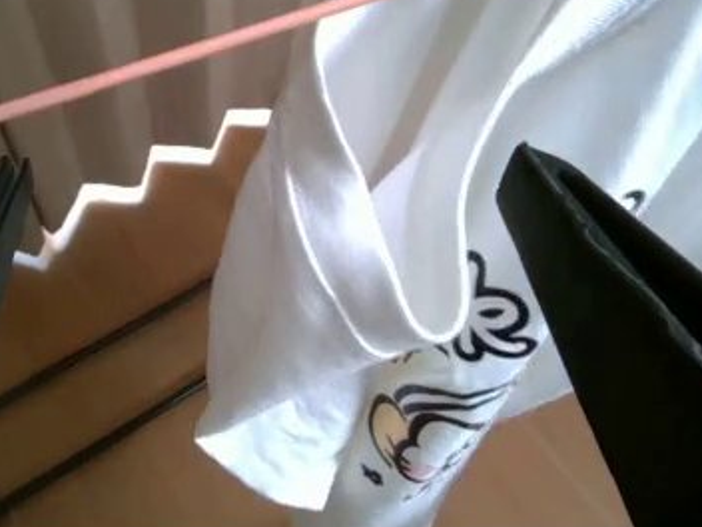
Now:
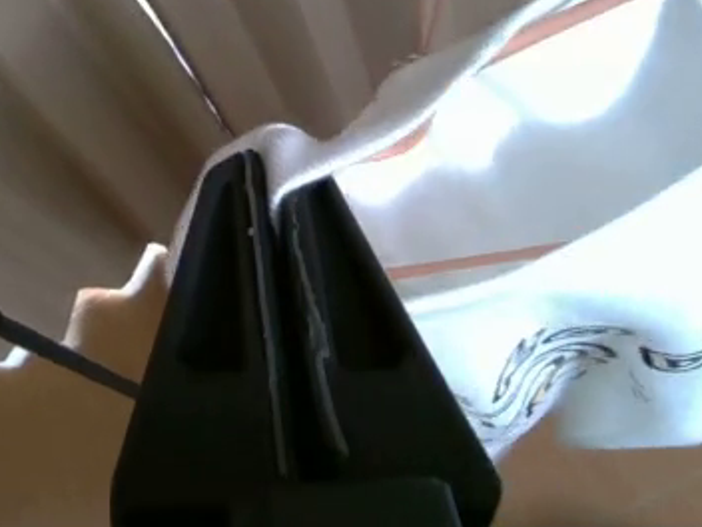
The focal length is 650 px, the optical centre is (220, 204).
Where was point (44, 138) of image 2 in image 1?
out of view
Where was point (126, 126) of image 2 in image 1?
out of view
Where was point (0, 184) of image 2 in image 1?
out of view
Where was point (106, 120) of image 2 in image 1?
out of view
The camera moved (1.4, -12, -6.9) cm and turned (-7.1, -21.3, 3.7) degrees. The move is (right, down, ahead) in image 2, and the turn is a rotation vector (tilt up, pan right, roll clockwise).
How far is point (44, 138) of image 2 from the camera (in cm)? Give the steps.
In image 1: out of view, so can't triangulate
Estimated depth ≈ 107.9 cm
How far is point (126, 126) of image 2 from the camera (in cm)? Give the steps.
In image 1: out of view, so can't triangulate
Estimated depth ≈ 113.3 cm
